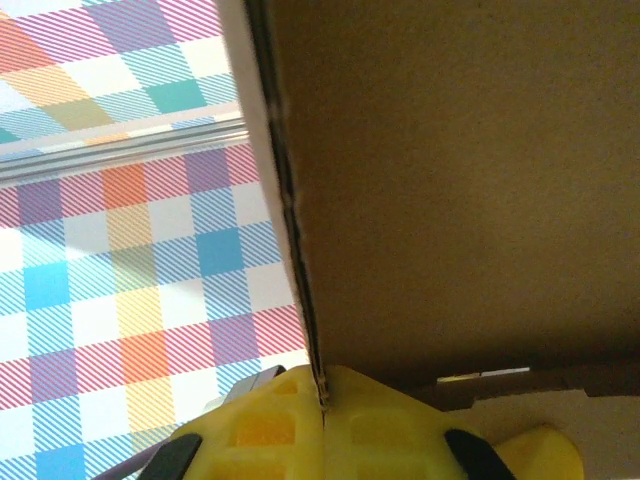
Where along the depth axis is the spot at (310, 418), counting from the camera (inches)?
2.7 in
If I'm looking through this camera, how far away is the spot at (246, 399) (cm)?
7.5 cm
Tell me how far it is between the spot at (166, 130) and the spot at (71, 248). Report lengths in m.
0.307 m
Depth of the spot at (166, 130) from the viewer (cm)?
79.9 cm
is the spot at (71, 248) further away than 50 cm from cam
yes
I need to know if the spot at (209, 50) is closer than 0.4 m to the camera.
no
